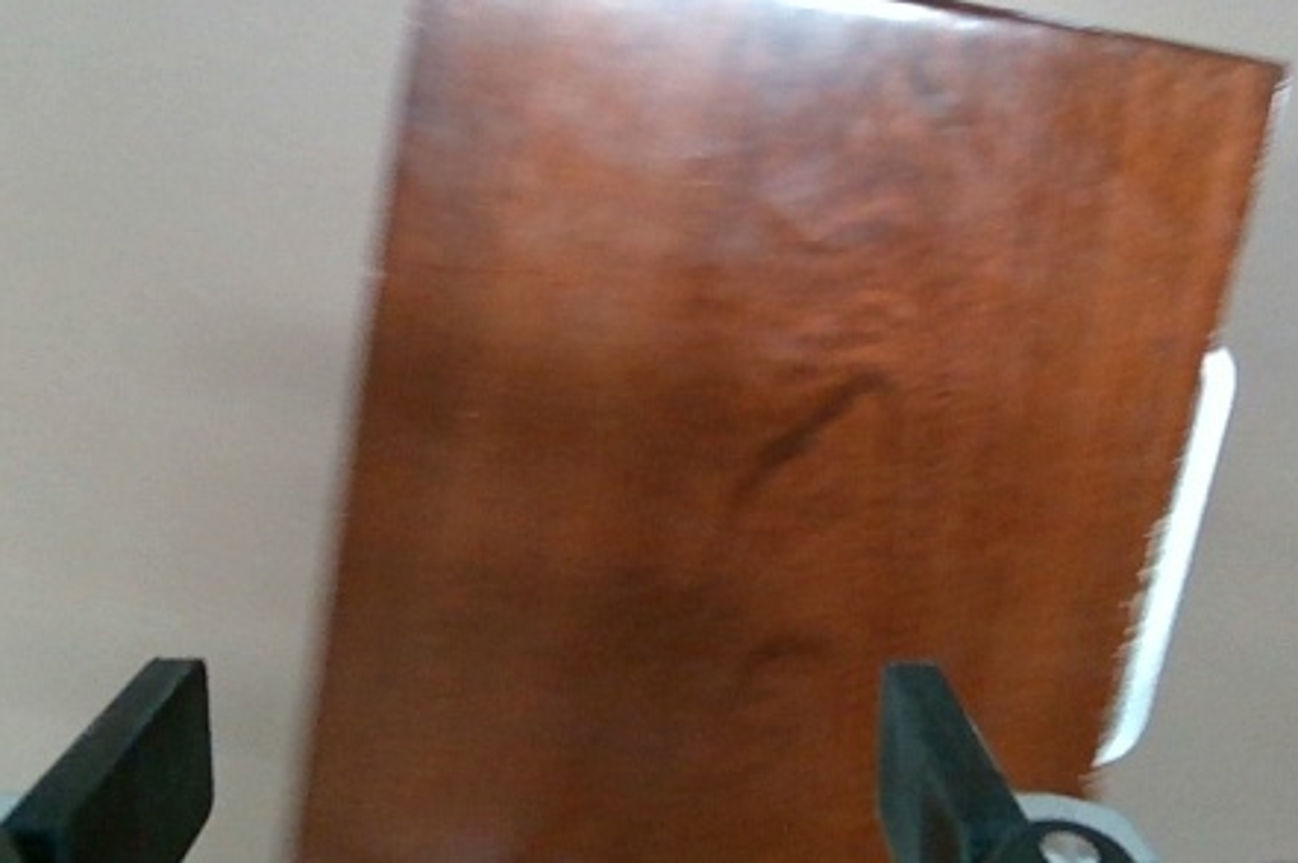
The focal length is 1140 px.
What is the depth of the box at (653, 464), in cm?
35.5
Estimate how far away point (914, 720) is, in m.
0.130
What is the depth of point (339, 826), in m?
0.377
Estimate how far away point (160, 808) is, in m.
0.137
